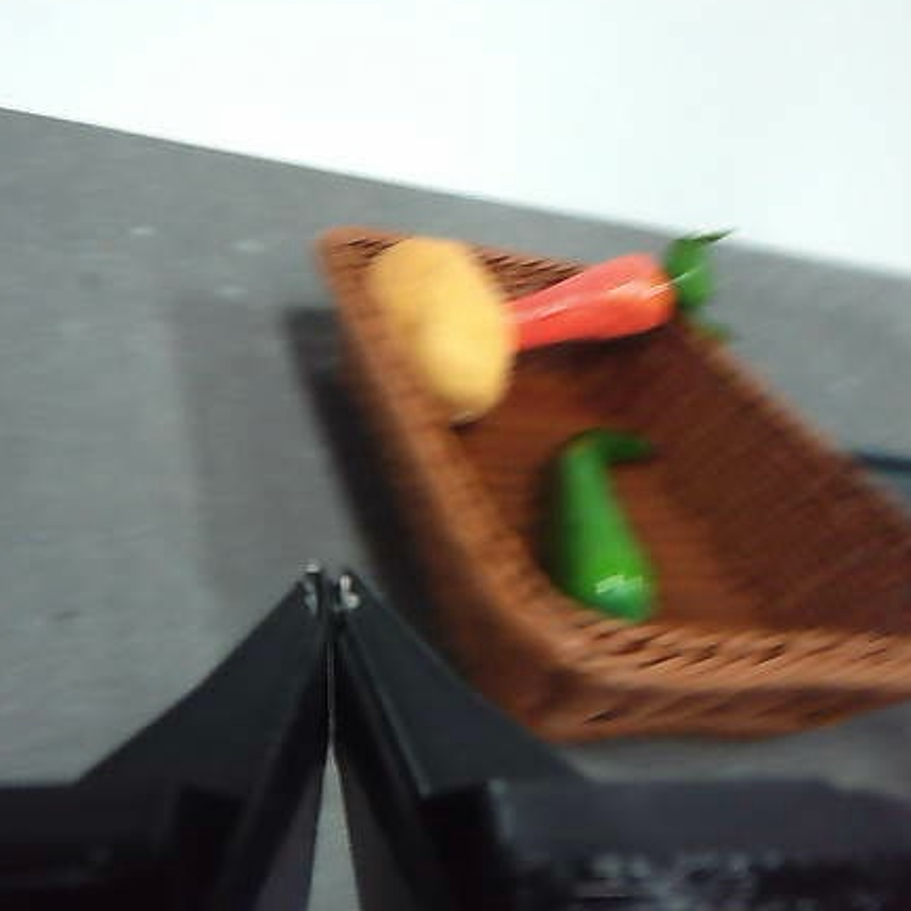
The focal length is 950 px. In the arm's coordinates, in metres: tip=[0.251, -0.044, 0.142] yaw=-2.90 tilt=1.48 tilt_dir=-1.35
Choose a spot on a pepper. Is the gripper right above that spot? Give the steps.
Pepper: pixel (597, 532)
Spot straight below the gripper: below the picture
Gap right in the picture ≈ 0.116 m
Gap up in the picture ≈ 0.173 m
Picture right, in the arm's axes = (cos(yaw), sin(yaw)) = (cos(-2.90), sin(-2.90)) = (-0.971, -0.239)
Picture up, in the arm's axes = (-sin(yaw), cos(yaw)) = (0.239, -0.971)
Move = gap right × picture right + gap up × picture up = 0.116 × (-0.971, -0.239) + 0.173 × (0.239, -0.971) = (-0.071, -0.196) m
Target = tip + move = (0.251, -0.044) + (-0.071, -0.196) = (0.180, -0.240) m
Length of the move = √((-0.071)² + (-0.196)²) = 0.208 m
Lined up (within 0.02 m)? 0.208 ≥ 0.02, so no
